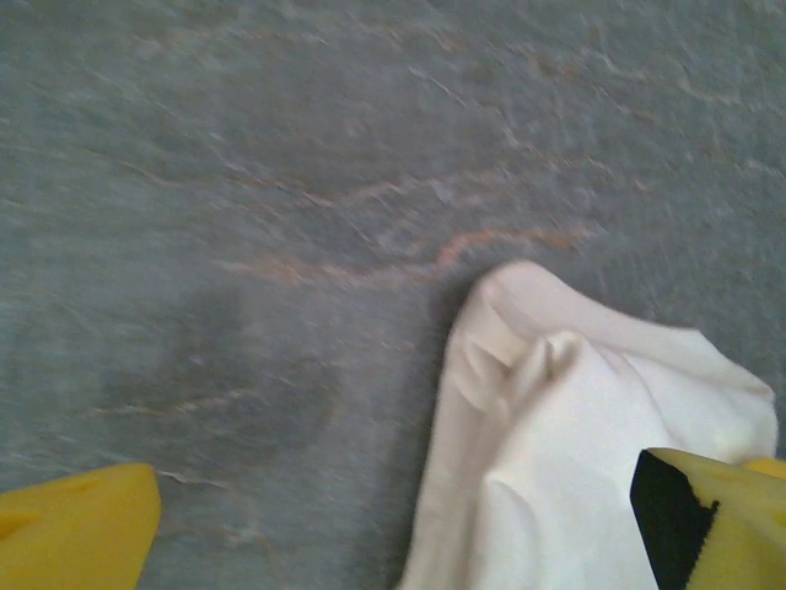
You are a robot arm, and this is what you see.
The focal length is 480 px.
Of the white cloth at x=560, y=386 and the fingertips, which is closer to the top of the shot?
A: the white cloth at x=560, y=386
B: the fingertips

A

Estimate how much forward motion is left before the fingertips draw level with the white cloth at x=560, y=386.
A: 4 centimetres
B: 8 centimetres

B

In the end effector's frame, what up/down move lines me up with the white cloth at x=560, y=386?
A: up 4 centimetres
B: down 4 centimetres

B

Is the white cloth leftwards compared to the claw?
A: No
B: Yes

A

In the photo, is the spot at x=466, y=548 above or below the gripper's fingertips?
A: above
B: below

B

